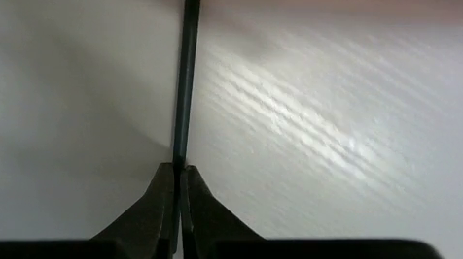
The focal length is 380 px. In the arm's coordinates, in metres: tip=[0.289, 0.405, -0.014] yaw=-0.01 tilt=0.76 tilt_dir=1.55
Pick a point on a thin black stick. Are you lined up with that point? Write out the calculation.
Thin black stick: at (183, 83)
Spot straight below the gripper: (177, 171)
Offset right in the picture ≈ 0.003 m
Offset up in the picture ≈ 0.035 m
Picture right, in the arm's axes = (cos(yaw), sin(yaw)) = (cos(-0.01), sin(-0.01)) = (1.000, -0.010)
Picture up, in the arm's axes = (-sin(yaw), cos(yaw)) = (0.010, 1.000)
Move = offset right × picture right + offset up × picture up = 0.003 × (1.000, -0.010) + 0.035 × (0.010, 1.000) = (0.003, 0.035) m
Target = tip + move = (0.289, 0.405) + (0.003, 0.035) = (0.292, 0.440) m
Distance to move = √(0.003² + 0.035²) = 0.035 m
Lined up (within 0.02 m)? 0.035 ≥ 0.02, so no
